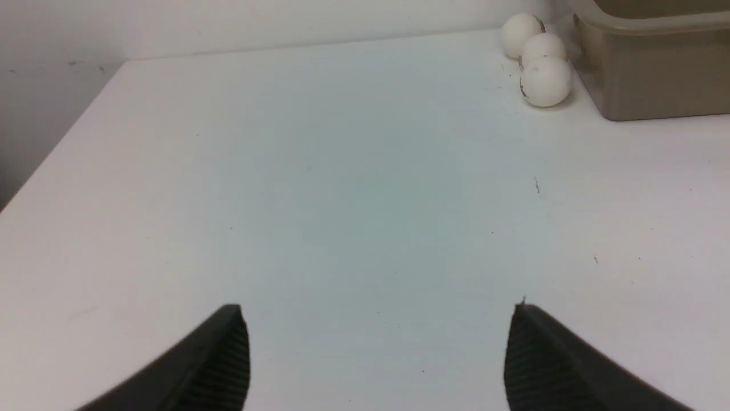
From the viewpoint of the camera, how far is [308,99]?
46.8cm

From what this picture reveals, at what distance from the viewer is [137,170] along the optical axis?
409 millimetres

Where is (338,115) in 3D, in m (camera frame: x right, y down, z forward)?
(-0.025, -0.082, 0.439)

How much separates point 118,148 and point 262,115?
0.123 m

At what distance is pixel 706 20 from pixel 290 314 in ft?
0.992

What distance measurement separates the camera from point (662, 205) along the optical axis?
320mm

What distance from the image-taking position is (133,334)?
287 mm

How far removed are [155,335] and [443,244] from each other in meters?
0.172

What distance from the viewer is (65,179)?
409 mm

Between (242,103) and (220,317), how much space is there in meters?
0.397

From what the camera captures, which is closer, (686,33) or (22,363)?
(22,363)

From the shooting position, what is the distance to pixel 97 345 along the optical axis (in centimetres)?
28.4

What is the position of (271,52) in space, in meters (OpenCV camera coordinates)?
(-0.102, -0.171, 0.552)

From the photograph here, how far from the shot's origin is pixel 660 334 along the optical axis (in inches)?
10.02

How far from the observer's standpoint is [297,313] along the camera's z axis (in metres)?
0.285

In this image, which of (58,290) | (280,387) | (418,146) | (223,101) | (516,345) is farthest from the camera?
(223,101)

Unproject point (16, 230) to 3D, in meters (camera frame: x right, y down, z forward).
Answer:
(-0.249, 0.013, 0.366)

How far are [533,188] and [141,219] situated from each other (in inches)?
10.64

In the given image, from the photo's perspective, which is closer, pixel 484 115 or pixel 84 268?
pixel 84 268

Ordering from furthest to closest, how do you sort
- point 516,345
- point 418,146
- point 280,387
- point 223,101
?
point 223,101
point 418,146
point 280,387
point 516,345

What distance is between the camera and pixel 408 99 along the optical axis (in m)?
0.449

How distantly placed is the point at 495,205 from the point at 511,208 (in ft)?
0.034

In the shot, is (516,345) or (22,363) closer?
(516,345)
